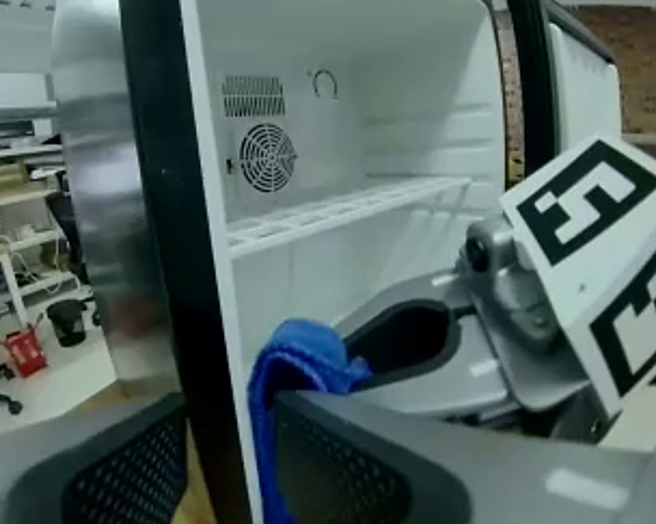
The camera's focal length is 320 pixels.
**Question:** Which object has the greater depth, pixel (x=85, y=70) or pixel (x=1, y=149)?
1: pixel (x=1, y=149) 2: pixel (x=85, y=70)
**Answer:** 1

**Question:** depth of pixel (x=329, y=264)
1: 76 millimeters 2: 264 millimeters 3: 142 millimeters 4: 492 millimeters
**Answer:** 4

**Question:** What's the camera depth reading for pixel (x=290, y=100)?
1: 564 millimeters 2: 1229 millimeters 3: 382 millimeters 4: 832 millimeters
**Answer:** 3

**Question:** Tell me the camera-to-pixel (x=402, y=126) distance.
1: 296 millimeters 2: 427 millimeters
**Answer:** 2

